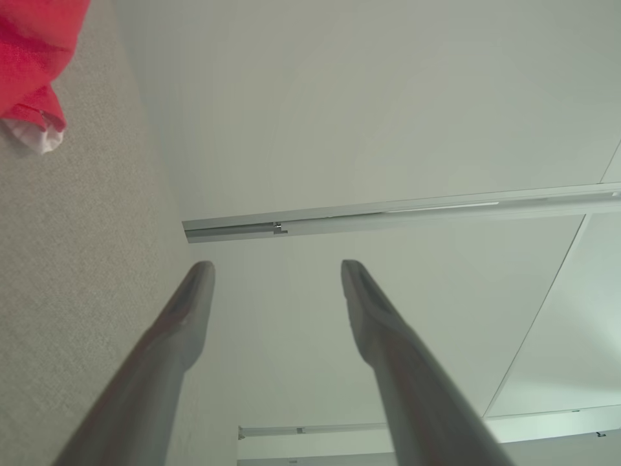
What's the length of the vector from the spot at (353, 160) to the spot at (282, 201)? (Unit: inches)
Approximately 5.7in.

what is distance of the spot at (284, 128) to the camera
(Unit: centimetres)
Approximately 47.6cm.

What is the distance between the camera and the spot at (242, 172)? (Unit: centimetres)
Approximately 53.3cm.

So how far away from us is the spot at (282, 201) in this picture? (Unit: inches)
Approximately 22.6in.

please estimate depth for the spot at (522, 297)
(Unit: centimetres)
Approximately 71.7cm.

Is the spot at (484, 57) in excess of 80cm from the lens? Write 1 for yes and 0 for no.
0

